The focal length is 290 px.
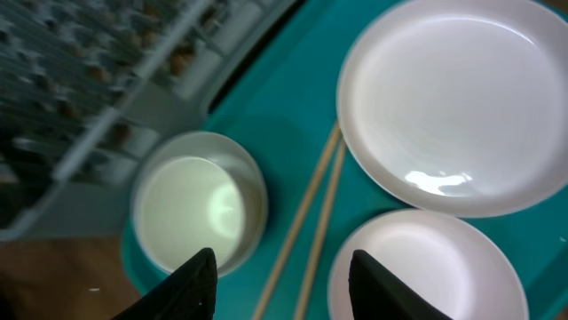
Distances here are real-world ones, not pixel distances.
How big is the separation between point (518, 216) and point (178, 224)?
0.840 feet

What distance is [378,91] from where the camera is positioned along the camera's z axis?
255mm

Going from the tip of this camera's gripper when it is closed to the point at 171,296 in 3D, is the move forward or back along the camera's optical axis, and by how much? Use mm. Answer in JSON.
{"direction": "back", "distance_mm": 32}

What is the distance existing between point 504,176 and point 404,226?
0.290 feet

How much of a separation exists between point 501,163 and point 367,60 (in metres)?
0.136

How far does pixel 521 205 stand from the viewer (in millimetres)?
204

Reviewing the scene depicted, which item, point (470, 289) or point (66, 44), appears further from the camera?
point (66, 44)

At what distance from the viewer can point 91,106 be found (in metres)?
0.325

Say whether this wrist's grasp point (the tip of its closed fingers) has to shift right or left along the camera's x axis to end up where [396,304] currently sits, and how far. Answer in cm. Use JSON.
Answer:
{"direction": "right", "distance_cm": 2.4}

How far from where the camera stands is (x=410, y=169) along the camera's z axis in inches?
9.41

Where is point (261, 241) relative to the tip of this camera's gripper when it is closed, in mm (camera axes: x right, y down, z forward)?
(-18, 41, 170)

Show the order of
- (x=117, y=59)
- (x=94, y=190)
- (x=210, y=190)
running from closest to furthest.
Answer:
(x=210, y=190), (x=94, y=190), (x=117, y=59)

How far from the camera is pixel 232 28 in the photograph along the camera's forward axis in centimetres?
23.6

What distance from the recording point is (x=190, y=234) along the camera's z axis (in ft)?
0.658

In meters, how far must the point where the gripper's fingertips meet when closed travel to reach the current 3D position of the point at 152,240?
0.132

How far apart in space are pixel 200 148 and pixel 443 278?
218 mm

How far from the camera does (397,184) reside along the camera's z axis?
0.233 metres

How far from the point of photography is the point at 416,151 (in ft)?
0.790

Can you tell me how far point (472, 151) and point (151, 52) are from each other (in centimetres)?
25.7

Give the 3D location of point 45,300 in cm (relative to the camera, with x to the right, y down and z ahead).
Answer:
(-25.9, 15.6, 31.4)

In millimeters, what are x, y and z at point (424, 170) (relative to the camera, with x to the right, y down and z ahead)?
(118, 9, 236)

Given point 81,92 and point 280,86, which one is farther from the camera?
point 81,92

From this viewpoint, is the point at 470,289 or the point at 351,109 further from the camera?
the point at 351,109

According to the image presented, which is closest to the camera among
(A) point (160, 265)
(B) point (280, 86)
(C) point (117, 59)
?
(A) point (160, 265)

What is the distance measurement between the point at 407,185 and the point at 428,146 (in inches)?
1.49

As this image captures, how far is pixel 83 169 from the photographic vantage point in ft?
0.719

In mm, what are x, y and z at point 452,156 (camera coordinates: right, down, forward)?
(139, -2, 234)
